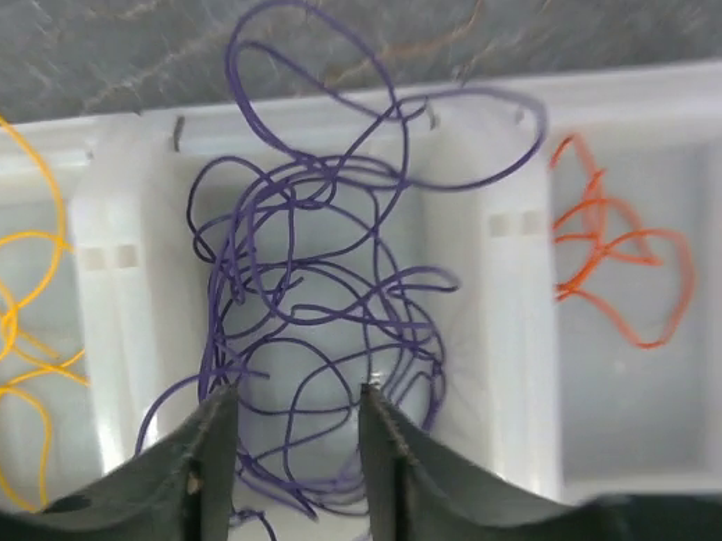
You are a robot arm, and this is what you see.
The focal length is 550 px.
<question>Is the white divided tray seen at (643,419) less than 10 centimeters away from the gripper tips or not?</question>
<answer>No.</answer>
